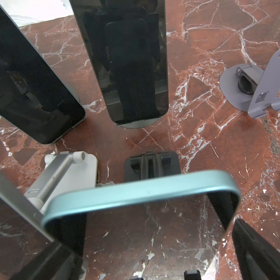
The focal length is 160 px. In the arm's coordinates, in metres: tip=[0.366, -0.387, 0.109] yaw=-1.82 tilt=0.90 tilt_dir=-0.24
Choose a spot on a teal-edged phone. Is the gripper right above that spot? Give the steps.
Teal-edged phone: pixel (140, 191)
Going straight down, the gripper lands at: (159, 223)
Error right in the picture ~ -0.005 m
Error up in the picture ~ 0.014 m
Picture right, in the arm's axes = (cos(yaw), sin(yaw)) = (cos(-1.82), sin(-1.82)) = (-0.247, -0.969)
Picture up, in the arm's axes = (-sin(yaw), cos(yaw)) = (0.969, -0.247)
Move = error right * picture right + error up * picture up = -0.005 * (-0.247, -0.969) + 0.014 * (0.969, -0.247) = (0.015, 0.001) m
Goal = tip + move = (0.366, -0.387) + (0.015, 0.001) = (0.381, -0.386) m
Distance to move = sqrt(0.015**2 + 0.001**2) = 0.015 m
Lined up (within 0.02 m)? 0.015 < 0.02, so yes
